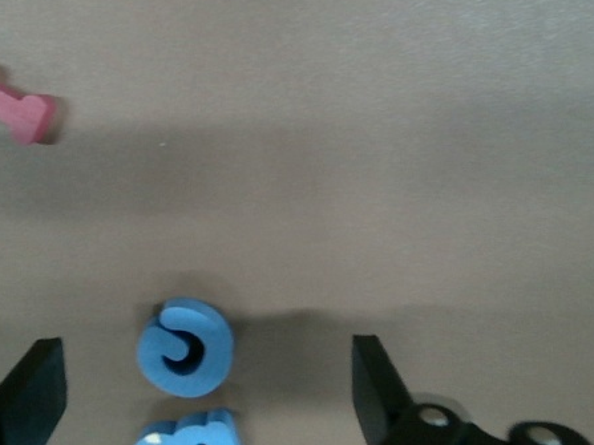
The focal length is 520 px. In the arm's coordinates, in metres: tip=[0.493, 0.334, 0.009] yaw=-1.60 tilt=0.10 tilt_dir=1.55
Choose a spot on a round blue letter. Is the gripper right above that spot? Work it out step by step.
Round blue letter: at (185, 347)
Spot straight below the gripper: (211, 340)
Gap right in the image ≈ -0.009 m
Gap up in the image ≈ -0.002 m
Image right, in the arm's axes = (cos(yaw), sin(yaw)) = (cos(-1.60), sin(-1.60)) = (-0.029, -1.000)
Image up, in the arm's axes = (-sin(yaw), cos(yaw)) = (1.000, -0.029)
Move = gap right · image right + gap up · image up = -0.009 · (-0.029, -1.000) + (-0.002) · (1.000, -0.029) = (-0.002, 0.009) m
Goal = tip + move = (0.493, 0.334) + (-0.002, 0.009) = (0.491, 0.343) m
Distance to move = √((-0.002)² + 0.009²) = 0.009 m
Lined up (within 0.02 m)? 0.009 < 0.02, so yes
